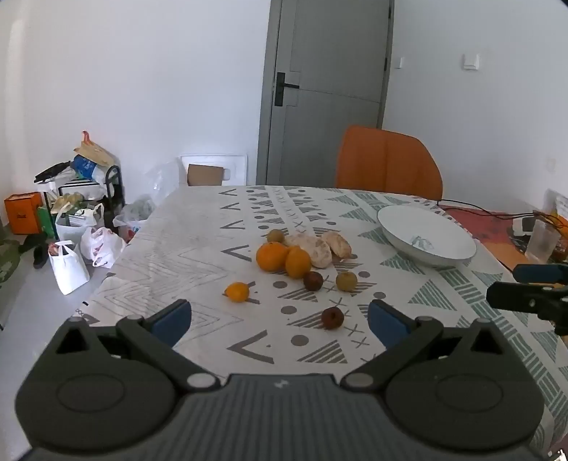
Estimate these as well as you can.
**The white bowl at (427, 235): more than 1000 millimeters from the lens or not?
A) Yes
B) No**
B

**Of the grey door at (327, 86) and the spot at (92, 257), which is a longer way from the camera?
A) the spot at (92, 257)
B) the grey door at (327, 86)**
B

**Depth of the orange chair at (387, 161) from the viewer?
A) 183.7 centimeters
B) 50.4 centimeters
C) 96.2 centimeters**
C

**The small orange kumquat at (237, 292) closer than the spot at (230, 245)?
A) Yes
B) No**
A

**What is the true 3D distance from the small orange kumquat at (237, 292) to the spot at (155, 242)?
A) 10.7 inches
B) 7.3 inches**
B

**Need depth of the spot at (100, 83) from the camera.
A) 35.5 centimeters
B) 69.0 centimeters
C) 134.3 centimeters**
C

